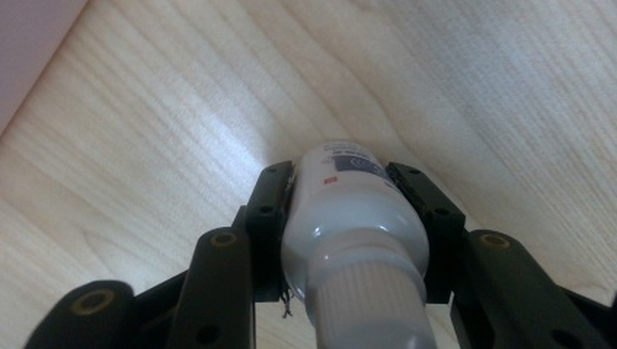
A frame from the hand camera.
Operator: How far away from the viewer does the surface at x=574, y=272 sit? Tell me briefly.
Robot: The surface at x=574, y=272 is at a depth of 12.1 centimetres.
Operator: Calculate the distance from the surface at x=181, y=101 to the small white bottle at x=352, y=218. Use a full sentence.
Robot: From the surface at x=181, y=101 to the small white bottle at x=352, y=218 it is 7.3 centimetres.
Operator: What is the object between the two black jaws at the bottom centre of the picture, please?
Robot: A white plastic bottle
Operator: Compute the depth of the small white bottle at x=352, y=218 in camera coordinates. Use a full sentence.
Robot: The image puts the small white bottle at x=352, y=218 at a depth of 6.7 centimetres.
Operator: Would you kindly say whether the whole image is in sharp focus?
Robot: No, the image is somewhat soft, and the parts closest to the camera look blurry.
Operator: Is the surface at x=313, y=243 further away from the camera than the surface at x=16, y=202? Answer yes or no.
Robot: no
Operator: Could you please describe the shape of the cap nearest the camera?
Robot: The cap is cylindrical, with fine vertical ridges around its side.
